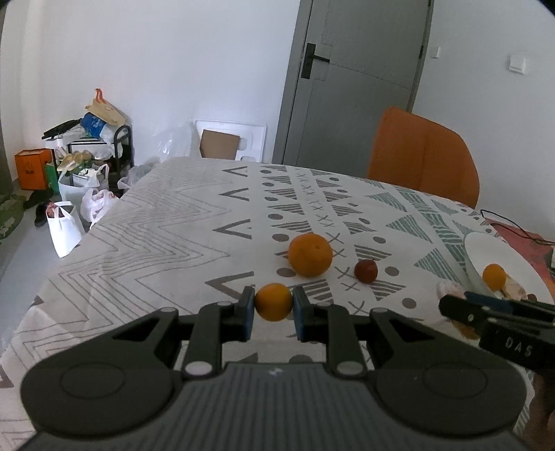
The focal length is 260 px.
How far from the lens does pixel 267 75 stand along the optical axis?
53.47 inches

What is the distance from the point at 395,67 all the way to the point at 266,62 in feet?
2.768

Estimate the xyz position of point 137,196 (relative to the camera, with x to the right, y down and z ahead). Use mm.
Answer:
(-189, -49, 316)

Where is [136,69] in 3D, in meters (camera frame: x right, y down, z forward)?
(-0.896, -1.048, 1.240)

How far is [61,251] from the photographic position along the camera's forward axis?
1.026 metres

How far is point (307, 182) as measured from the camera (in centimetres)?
42.3

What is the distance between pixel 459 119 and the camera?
102.3 cm

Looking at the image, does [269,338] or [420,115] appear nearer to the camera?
[269,338]

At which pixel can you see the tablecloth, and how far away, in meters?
(156, 226), 0.269 meters

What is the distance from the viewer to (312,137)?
158.8cm

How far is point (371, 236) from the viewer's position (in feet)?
1.011

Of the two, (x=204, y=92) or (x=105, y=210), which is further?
(x=204, y=92)

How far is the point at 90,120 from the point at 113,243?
1567 millimetres

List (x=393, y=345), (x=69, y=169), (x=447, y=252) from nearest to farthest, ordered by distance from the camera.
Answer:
(x=393, y=345), (x=447, y=252), (x=69, y=169)

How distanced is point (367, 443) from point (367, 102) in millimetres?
1764

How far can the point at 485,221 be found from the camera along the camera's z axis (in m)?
0.428

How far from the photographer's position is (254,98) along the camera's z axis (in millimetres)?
1442

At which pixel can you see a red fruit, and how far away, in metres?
(365, 271), 0.245 metres
